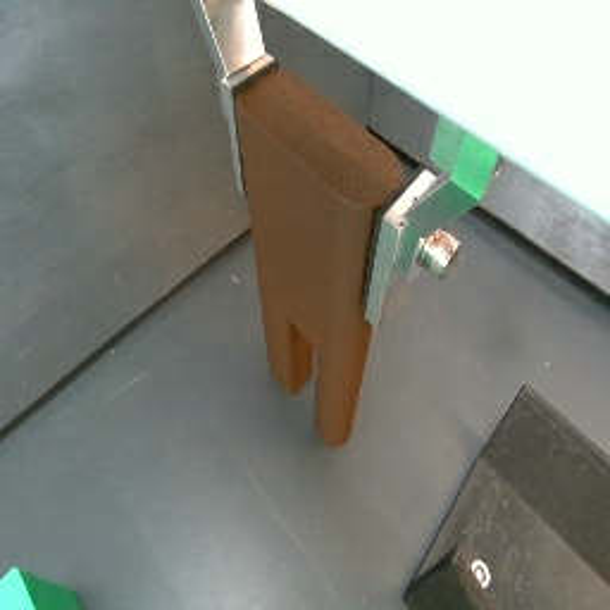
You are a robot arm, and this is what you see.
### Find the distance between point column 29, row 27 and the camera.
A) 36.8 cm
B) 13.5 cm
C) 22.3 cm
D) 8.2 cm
C

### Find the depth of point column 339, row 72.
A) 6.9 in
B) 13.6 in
B

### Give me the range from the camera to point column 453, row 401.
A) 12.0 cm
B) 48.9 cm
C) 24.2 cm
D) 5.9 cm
C

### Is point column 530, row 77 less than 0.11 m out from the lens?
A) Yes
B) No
A

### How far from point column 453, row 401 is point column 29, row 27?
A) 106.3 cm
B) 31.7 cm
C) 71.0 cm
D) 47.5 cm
B

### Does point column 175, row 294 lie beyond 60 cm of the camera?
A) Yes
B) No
B

